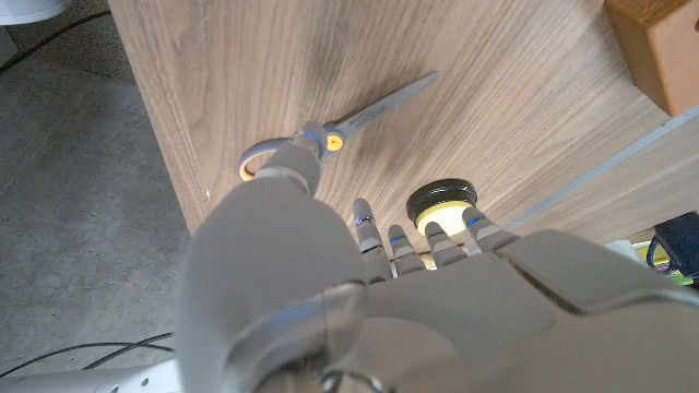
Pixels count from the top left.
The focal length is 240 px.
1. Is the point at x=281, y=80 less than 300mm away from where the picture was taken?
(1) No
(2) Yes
2
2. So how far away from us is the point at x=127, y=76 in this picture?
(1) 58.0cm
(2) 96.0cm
2
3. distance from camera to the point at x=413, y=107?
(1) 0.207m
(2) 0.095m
1
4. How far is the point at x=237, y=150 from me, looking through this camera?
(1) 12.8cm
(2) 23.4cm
2
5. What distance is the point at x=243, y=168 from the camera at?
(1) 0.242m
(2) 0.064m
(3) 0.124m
1
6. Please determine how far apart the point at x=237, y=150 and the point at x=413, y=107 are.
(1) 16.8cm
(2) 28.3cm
1
